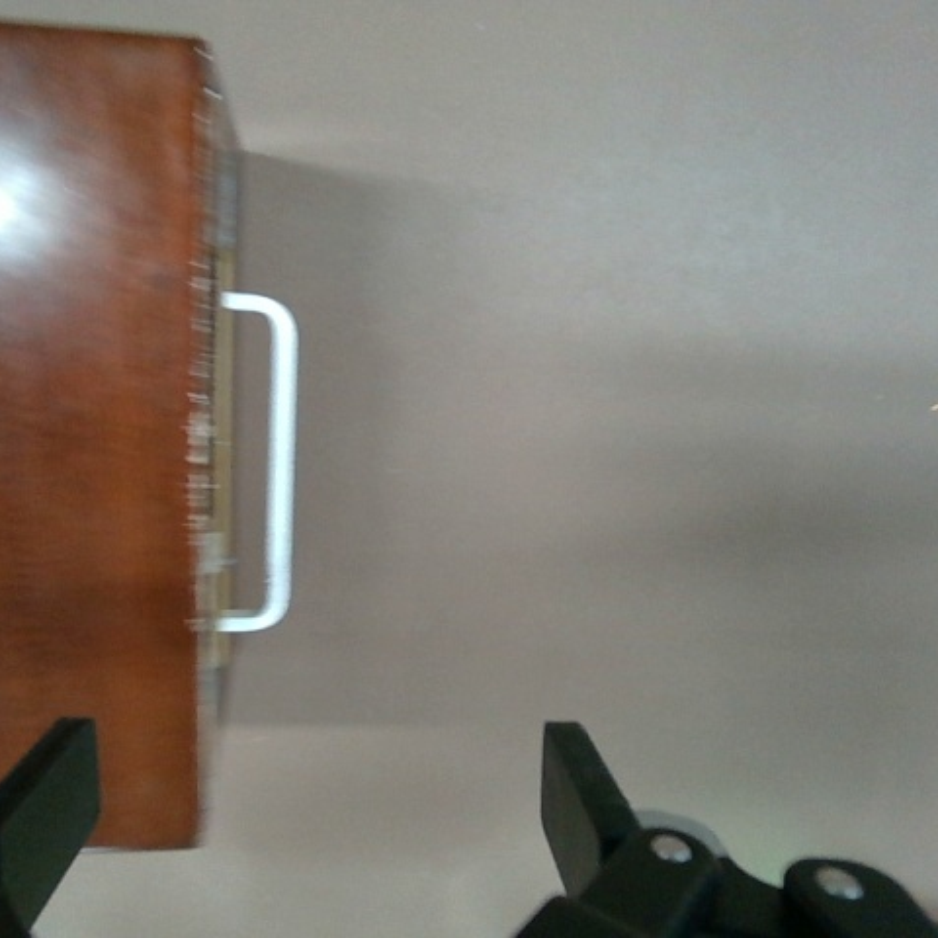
forward reach from the fingertips to the handle at pixel (280,460) ... 37.0 cm
the handle at pixel (280,460) left or right of hand ... left
the handle at pixel (280,460) up/down offset (gripper frame) ... up by 4.2 cm
